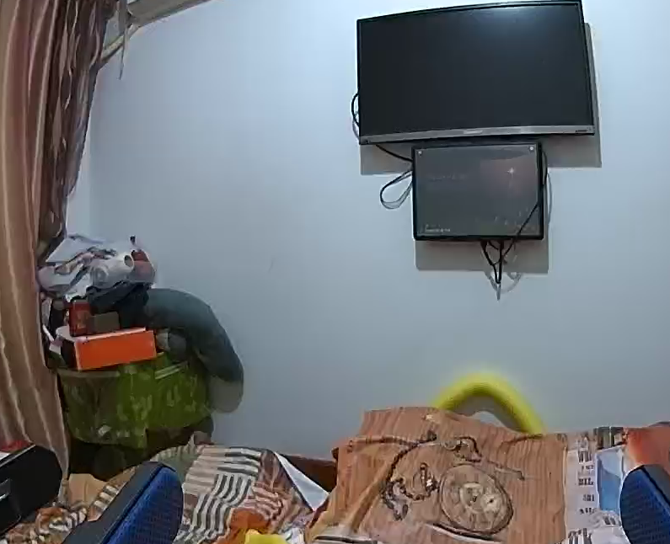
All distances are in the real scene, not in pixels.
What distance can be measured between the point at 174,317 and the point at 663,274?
5.285ft

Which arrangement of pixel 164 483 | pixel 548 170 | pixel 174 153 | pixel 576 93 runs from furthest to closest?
pixel 174 153, pixel 548 170, pixel 576 93, pixel 164 483

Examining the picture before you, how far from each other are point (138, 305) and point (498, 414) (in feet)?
4.12

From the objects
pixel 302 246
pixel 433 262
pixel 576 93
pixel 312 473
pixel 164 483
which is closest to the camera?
pixel 164 483

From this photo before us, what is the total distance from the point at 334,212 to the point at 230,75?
2.378 feet

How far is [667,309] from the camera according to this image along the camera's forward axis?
1.35 meters

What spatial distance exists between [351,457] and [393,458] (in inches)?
3.00

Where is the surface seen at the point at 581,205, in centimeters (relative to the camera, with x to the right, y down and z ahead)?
(74.0, -21.5, 144.8)

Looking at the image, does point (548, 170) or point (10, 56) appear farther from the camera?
point (10, 56)

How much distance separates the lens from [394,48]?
5.201ft

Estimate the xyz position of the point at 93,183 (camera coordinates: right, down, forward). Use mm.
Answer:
(-1146, -437, 2264)

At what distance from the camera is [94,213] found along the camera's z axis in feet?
7.44

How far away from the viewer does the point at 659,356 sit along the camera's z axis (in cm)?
137.2

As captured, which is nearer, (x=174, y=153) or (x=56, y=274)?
(x=56, y=274)

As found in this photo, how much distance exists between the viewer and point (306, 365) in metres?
1.86

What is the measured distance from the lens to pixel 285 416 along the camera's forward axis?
1.92 m

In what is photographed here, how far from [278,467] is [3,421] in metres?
1.18

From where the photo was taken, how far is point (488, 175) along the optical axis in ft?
4.87

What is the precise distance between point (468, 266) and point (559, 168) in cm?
42.7

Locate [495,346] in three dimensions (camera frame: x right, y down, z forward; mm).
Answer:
(507, 234, 1590)

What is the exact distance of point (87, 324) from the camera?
5.492 ft

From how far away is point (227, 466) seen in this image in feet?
4.02

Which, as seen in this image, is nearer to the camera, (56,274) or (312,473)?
(312,473)
